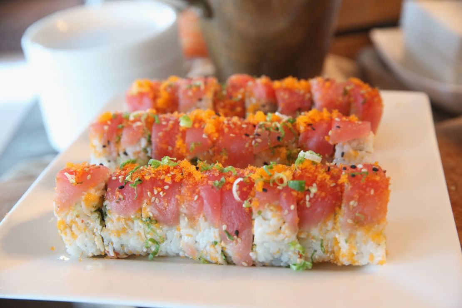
### From where this photo was taken, how far away is the sushi roll seen at column 226, row 212, in inches? A rough figure will do.
About 14 inches from the camera.

### At what distance from the camera does the surface at column 358, row 188 appear, in inches? A rough figure will do.
Roughly 14 inches.

### The surface at column 274, row 210: less than 7.9 inches from camera?
No.

### Determine whether the surface at column 248, row 178 is located at a distance greater than 30 inches from the camera.
No.

### Please tell me the depth of the surface at column 310, row 250 as seen from the camera. Answer in inches. A rough figure will do.
It's about 15 inches away.

### In three-dimensional space, how far apart are the surface at column 248, row 178 and the sushi roll seen at column 226, row 212, in inches? A rough figure will do.
Roughly 1 inch.

### How far is the surface at column 358, row 188 away from the surface at column 274, row 210, in inches? A rough figure will do.
Roughly 2 inches in a straight line.

